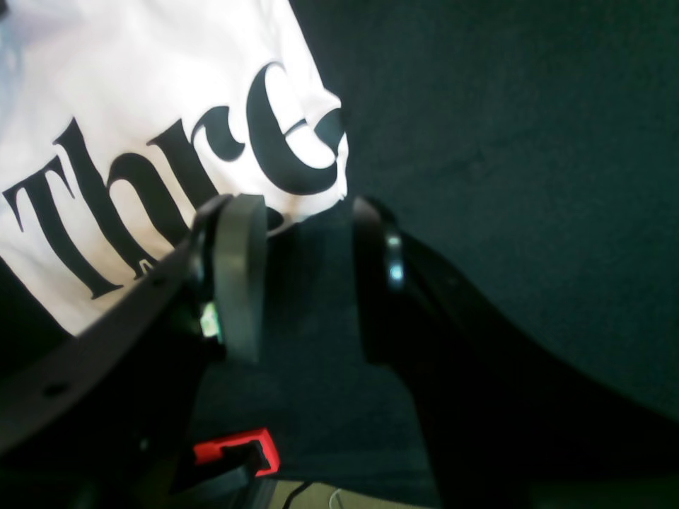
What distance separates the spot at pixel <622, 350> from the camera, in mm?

207 mm

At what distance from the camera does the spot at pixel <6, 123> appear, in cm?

20.5 cm

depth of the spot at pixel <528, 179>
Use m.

0.190 m

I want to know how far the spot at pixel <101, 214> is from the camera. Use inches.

8.3 in

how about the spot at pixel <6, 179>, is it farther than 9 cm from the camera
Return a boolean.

True

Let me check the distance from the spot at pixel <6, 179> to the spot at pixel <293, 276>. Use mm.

183 mm

